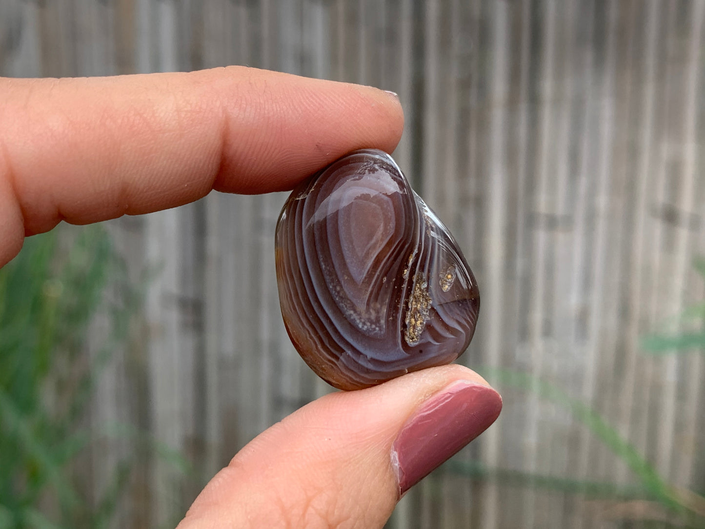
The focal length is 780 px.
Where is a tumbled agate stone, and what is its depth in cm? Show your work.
Pixel: (371, 276)
Endpoints: (329, 166), (407, 372)
Size in the image = sqrt((407 - 329)^2 + (372 - 166)^2) = 220 px
True size ≈ 2.7 cm
Distance = focal length * true size / size in the image = 780 * 2.7 / 220 = 9.6 cm
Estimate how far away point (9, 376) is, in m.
0.138
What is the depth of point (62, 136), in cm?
9.8
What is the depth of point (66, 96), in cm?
9.8
